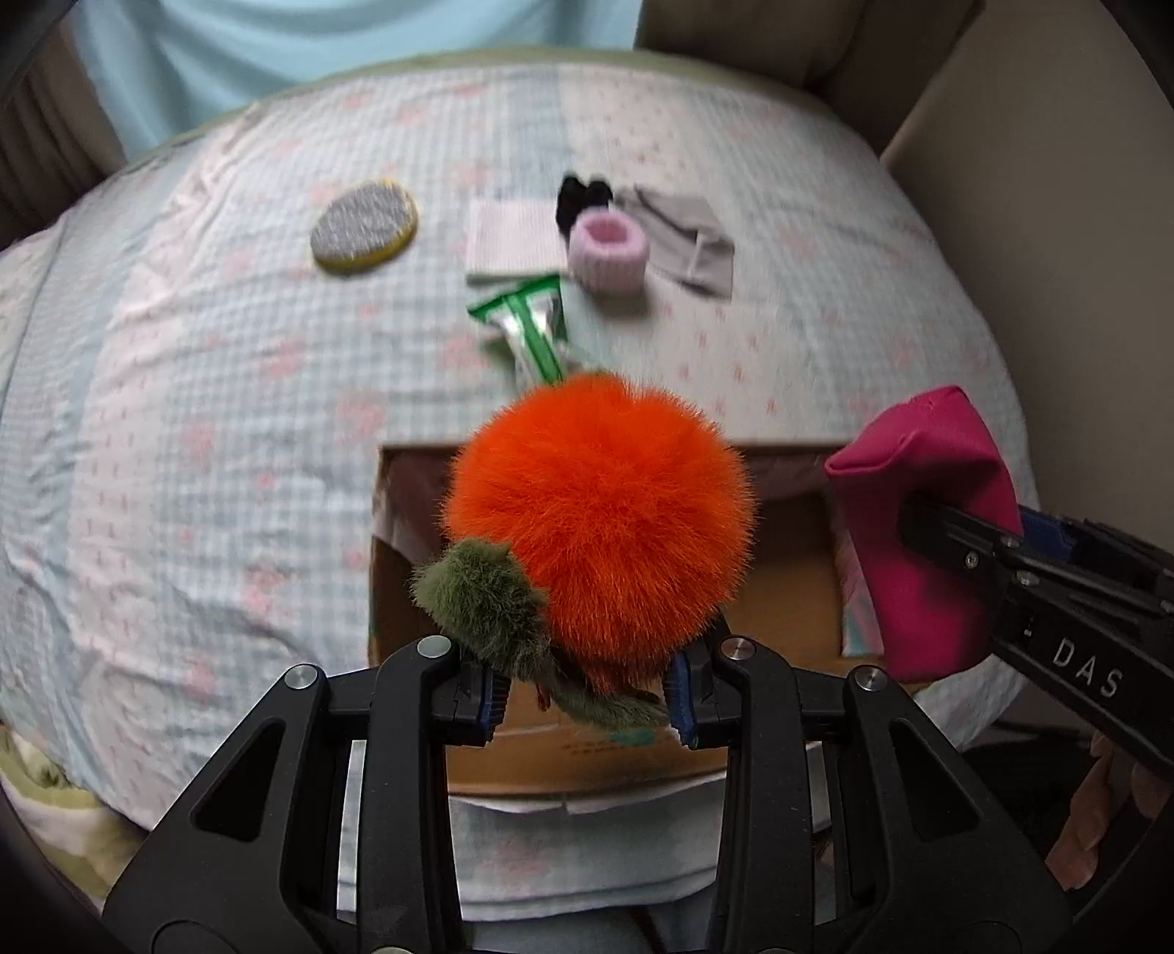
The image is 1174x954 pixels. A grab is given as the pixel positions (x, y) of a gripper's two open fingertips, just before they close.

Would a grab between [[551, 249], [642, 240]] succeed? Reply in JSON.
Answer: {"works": true}

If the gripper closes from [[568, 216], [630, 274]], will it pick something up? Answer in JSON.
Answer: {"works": false, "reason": "too_narrow"}

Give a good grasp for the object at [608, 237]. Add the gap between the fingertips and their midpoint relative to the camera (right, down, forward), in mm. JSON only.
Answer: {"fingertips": [[559, 245], [651, 285]], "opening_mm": 84, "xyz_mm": [14, -155, 352]}

